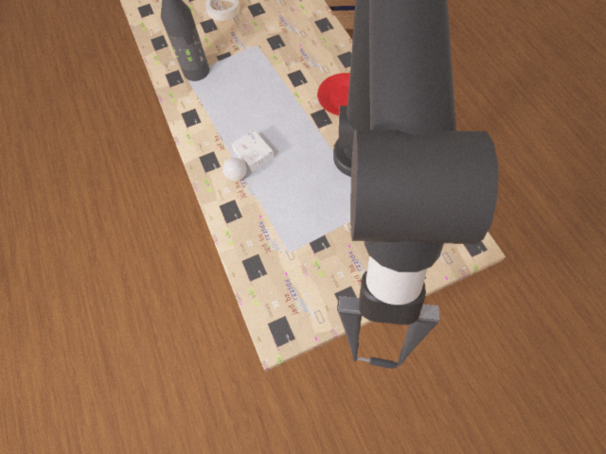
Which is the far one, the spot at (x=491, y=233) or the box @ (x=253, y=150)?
spot at (x=491, y=233)
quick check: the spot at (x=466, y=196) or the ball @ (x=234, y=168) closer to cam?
spot at (x=466, y=196)
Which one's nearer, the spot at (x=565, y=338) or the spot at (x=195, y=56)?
spot at (x=195, y=56)
